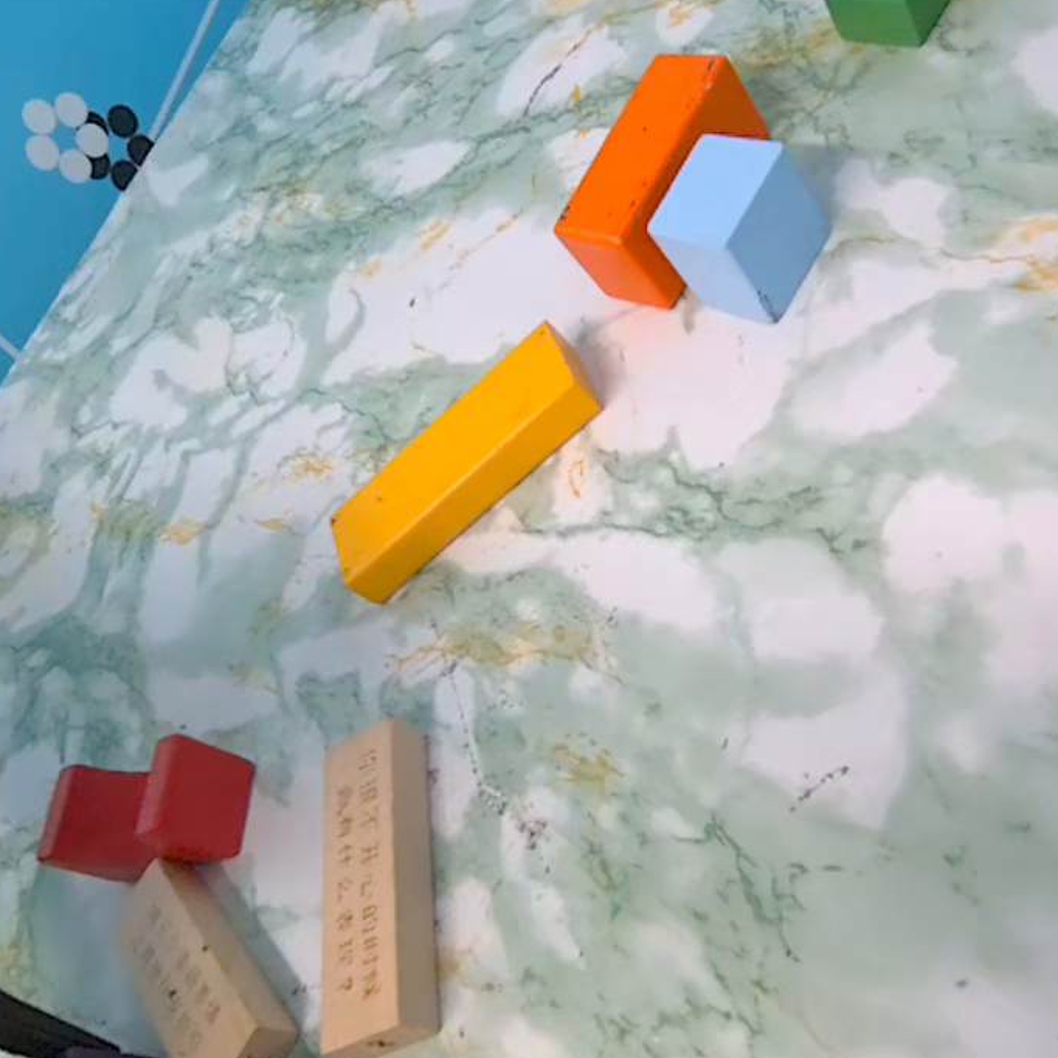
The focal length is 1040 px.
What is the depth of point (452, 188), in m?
0.387
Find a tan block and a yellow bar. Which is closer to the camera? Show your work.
Tan block: pixel (379, 844), depth: about 25.6 cm
Yellow bar: pixel (534, 405), depth: about 28.9 cm
Depths: 25.6 < 28.9
Answer: tan block
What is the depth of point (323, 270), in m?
0.418
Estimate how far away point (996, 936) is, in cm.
18.6
